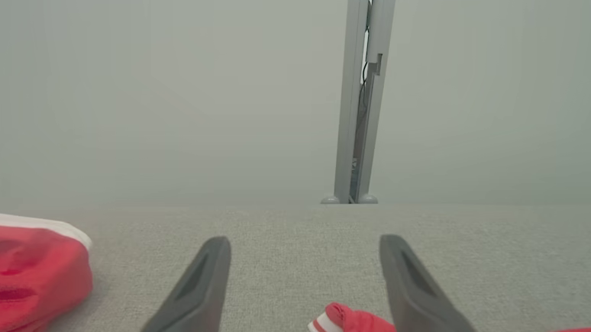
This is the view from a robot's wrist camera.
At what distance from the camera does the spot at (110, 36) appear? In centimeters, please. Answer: 61.8cm
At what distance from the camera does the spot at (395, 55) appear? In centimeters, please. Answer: 64.9cm
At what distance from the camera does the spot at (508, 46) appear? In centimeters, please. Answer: 64.1cm
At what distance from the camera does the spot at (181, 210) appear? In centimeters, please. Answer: 42.7cm
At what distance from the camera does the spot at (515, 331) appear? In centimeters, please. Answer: 24.3cm
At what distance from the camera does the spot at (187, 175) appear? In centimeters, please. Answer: 71.7cm
